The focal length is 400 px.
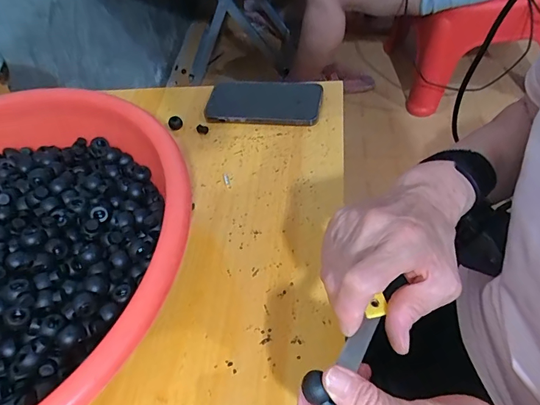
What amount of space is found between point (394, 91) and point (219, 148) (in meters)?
0.85

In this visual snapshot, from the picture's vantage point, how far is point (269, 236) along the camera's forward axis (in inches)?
15.65

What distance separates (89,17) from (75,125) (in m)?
0.57

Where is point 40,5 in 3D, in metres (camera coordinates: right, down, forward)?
(-0.406, -0.349, 0.716)

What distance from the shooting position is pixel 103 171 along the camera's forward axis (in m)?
0.38

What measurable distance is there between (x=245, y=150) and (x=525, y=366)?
332mm

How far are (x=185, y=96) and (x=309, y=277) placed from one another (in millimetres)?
305

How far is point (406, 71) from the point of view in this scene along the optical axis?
1.17 meters

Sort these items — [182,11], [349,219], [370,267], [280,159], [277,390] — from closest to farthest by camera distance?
[370,267] < [349,219] < [277,390] < [280,159] < [182,11]

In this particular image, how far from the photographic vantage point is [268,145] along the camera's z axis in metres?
0.47

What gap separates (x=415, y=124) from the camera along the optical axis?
108.1 cm

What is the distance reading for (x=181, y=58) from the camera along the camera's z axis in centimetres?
130.3

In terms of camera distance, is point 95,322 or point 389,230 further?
point 95,322

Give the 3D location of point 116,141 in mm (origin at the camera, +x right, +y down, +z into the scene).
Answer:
(-151, -60, 398)

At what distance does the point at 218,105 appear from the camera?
0.51 meters

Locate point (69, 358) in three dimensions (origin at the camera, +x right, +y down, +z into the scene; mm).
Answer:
(-135, 105, 271)

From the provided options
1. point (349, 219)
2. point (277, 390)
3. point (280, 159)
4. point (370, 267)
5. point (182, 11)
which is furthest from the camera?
point (182, 11)

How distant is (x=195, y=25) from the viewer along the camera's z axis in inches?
52.59

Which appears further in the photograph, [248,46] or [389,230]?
[248,46]

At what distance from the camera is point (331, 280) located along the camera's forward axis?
23.8cm

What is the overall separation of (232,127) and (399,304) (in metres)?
0.32

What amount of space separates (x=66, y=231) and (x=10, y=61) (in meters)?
0.51

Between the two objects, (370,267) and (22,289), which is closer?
(370,267)
